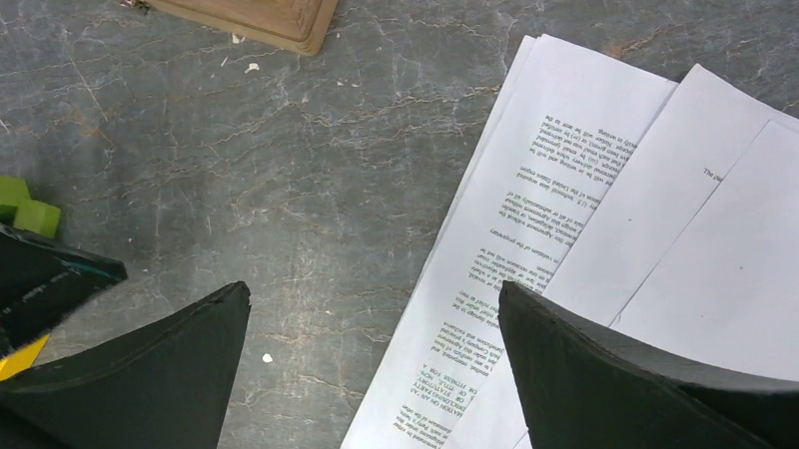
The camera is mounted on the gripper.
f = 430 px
### Operator check: the green block at (x=37, y=215) left or right of TCP?
Left.

### What's the approach-axis offset to the green block at (x=37, y=215) from the fingertips (mm)? Roughly is fine.
134 mm.

